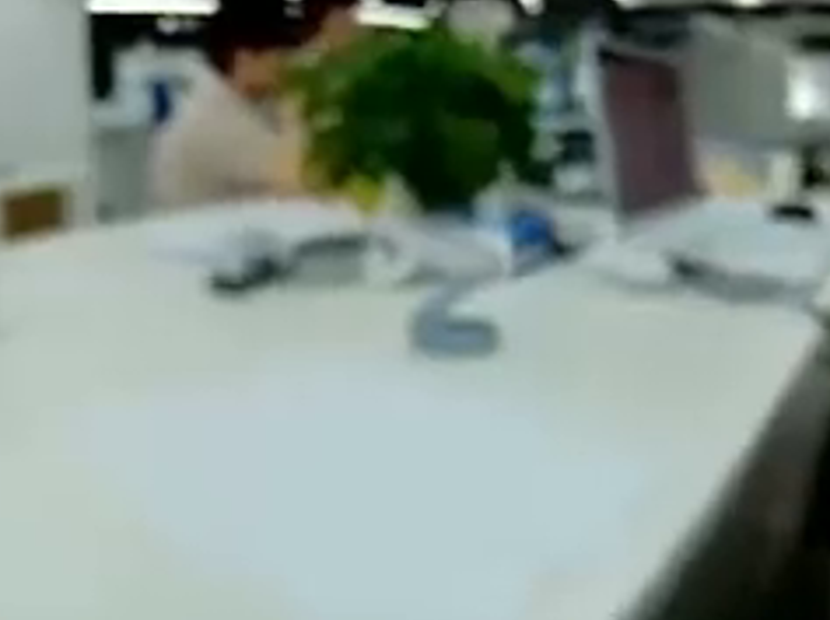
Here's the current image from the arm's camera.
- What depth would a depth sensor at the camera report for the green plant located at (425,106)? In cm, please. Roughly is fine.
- Approximately 80 cm.
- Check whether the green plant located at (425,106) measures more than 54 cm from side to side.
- nope
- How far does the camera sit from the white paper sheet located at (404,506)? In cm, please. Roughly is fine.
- I'd estimate 36 cm.
